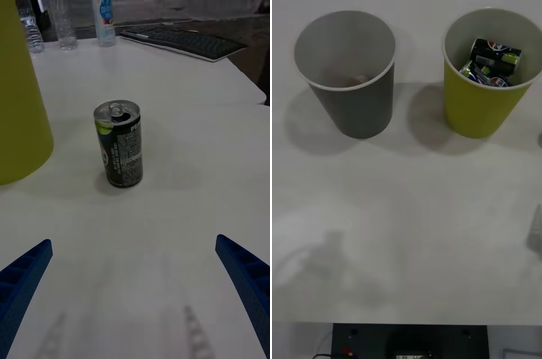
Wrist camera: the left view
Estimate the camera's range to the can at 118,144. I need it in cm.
Around 24.7 cm
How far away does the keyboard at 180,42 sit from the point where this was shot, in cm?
Around 67.6 cm
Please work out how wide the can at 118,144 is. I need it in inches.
Around 1.9 in
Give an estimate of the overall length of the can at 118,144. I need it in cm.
Around 11.1 cm
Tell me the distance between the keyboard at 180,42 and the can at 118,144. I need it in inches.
Around 23.7 in
